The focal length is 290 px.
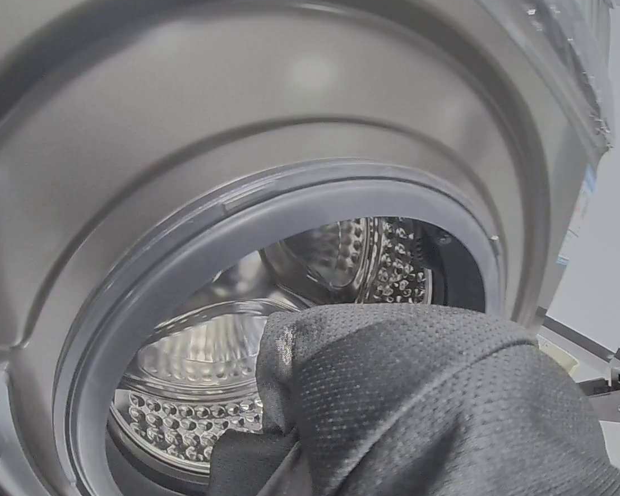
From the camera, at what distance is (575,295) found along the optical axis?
1.667 metres

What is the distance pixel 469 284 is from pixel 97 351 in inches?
9.13

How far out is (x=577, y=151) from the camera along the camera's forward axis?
190mm

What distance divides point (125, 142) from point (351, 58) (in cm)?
8.3

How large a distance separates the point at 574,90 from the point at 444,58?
5.93 inches

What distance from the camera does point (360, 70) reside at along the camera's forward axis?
0.341ft

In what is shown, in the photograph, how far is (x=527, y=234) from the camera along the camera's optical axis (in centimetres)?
19.7

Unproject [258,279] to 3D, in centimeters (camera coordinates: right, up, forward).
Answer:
(-7.9, -4.8, 44.0)

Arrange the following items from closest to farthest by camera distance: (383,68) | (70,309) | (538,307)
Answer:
(70,309) < (383,68) < (538,307)

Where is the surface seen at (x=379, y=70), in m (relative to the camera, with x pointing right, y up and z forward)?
(0.026, 0.072, 0.107)

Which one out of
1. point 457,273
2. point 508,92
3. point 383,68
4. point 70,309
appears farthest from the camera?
point 457,273

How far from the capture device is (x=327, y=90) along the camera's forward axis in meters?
0.102

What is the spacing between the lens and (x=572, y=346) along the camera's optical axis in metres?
1.559

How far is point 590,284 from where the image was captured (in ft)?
5.174

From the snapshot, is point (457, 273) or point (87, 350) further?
point (457, 273)

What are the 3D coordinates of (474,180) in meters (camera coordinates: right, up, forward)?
(0.094, 0.041, 0.153)

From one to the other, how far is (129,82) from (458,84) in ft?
0.450

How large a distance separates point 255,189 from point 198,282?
3.8 centimetres

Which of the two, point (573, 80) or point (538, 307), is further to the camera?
point (538, 307)

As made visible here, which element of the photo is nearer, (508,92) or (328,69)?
(328,69)

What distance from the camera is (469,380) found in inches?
2.27

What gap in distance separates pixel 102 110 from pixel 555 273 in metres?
0.380

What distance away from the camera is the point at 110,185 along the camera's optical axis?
82 mm
